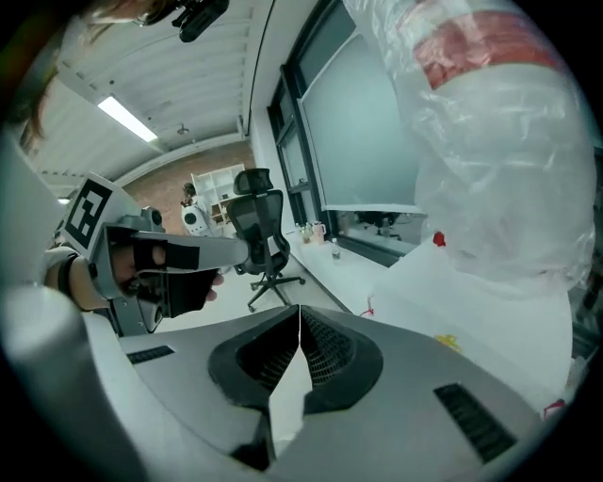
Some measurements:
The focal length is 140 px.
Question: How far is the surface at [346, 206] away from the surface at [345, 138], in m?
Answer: 0.562 m

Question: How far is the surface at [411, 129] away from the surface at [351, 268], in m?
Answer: 0.943 m

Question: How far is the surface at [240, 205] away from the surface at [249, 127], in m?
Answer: 2.470 m

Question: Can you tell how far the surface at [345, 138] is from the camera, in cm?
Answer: 91.7 cm

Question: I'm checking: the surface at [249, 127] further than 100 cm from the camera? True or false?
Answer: True

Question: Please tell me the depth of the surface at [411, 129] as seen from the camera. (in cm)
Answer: 49.0 cm

